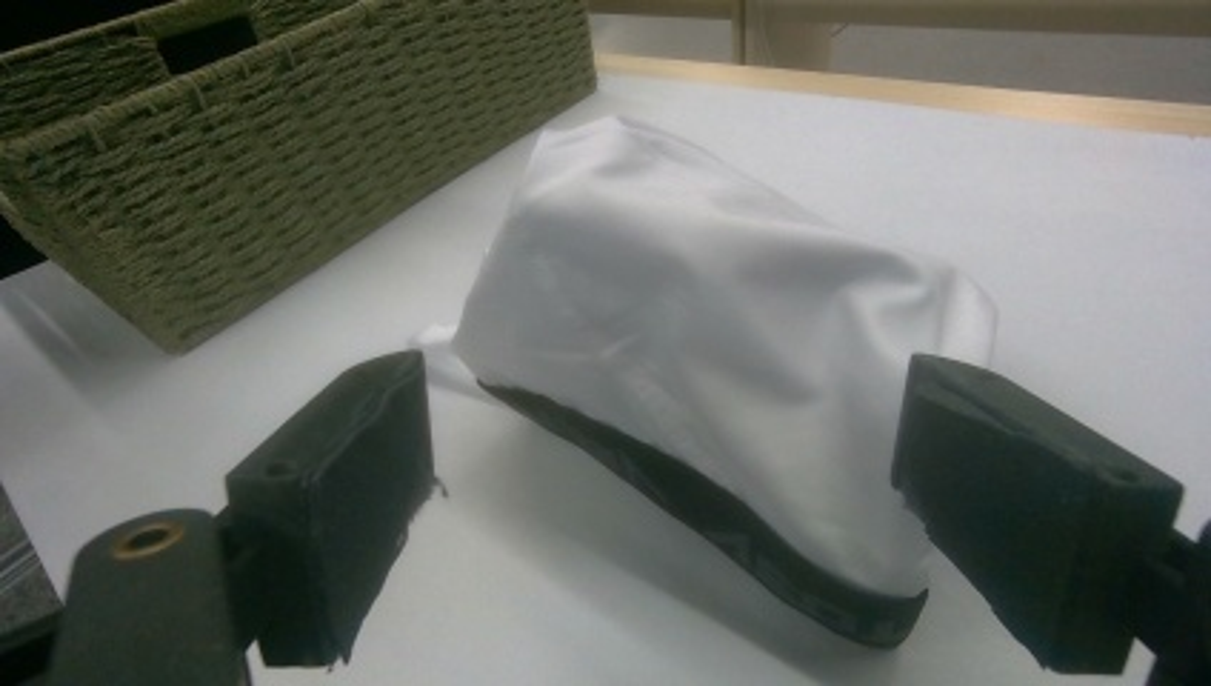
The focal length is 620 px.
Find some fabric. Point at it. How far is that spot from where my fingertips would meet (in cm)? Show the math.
Where the fingertips would meet: pixel (653, 390), depth ≈ 11.2 cm
Fabric: pixel (709, 321), depth ≈ 15.4 cm
Ahead = object depth − fingertip depth = 15.4 − 11.2 = 4.2 cm
Right of the fingertips ≈ 1.7 cm
Down from the fingertips ≈ -1.4 cm
Distance = √(ahead² + right² + down²) = √(4.2² + 1.7² + (-1.4)²) = 4.7 cm
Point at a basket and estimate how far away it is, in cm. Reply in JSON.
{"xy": [229, 130], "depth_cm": 32.1}
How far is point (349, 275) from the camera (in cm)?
36.8
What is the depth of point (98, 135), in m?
0.281
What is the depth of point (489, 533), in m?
0.222
